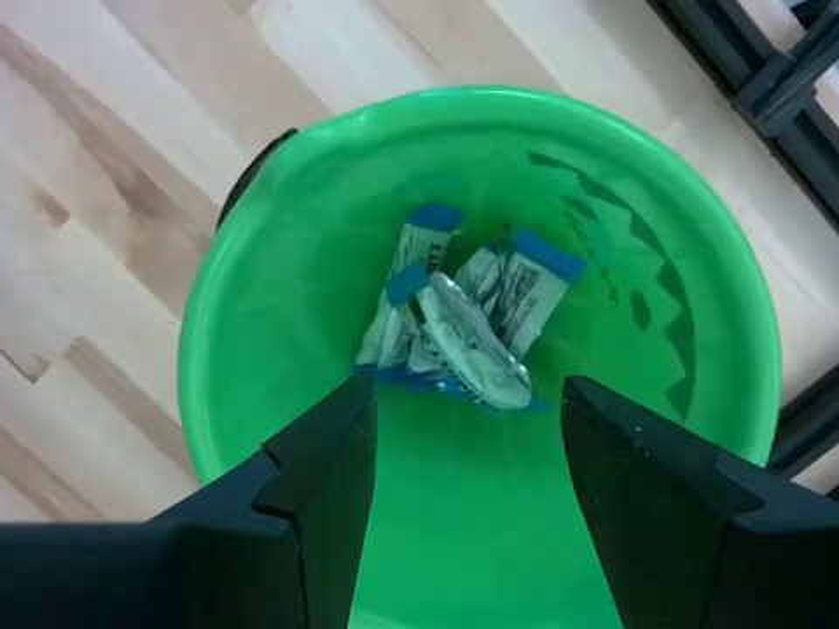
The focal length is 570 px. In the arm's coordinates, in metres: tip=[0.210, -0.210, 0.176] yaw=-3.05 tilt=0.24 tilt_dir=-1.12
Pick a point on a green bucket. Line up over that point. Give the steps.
Green bucket: pixel (516, 154)
Spot straight below the gripper: (483, 310)
Gap right in the picture ≈ 0.009 m
Gap up in the picture ≈ 0.057 m
Picture right, in the arm's axes = (cos(yaw), sin(yaw)) = (cos(-3.05), sin(-3.05)) = (-0.996, -0.091)
Picture up, in the arm's axes = (-sin(yaw), cos(yaw)) = (0.091, -0.996)
Move = gap right × picture right + gap up × picture up = 0.009 × (-0.996, -0.091) + 0.057 × (0.091, -0.996) = (-0.004, -0.058) m
Target = tip + move = (0.210, -0.210) + (-0.004, -0.058) = (0.206, -0.268) m
Length of the move = √((-0.004)² + (-0.058)²) = 0.058 m
Lined up before moving (within 0.02 m)? 0.058 ≥ 0.02, so no
